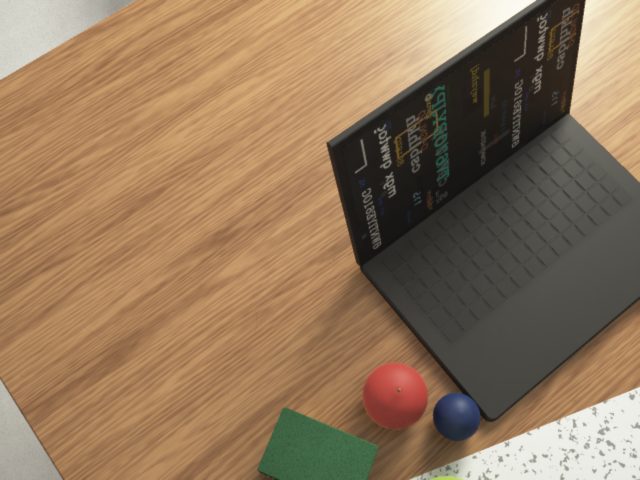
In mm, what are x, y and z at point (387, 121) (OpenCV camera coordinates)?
(59, -103, 626)

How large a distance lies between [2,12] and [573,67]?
171.0 cm

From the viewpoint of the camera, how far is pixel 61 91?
84.0cm

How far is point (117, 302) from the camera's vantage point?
2.457 ft

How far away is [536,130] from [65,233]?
52.7cm

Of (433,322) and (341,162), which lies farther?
(433,322)

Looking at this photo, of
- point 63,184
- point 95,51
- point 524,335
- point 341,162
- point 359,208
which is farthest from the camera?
point 95,51

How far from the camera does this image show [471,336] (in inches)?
28.61

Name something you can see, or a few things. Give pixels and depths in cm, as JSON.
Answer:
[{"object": "ball", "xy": [456, 416], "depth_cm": 66.6}]

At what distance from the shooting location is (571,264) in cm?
75.5

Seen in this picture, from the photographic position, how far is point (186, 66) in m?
0.854

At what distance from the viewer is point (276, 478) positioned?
0.649m

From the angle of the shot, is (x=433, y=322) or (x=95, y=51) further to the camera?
(x=95, y=51)

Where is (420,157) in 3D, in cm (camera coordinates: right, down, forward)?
(9.7, -7.9, 69.2)

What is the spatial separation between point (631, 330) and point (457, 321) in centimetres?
18.2

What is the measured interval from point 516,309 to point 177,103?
1.454 feet

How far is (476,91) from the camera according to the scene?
680mm

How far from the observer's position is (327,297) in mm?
753
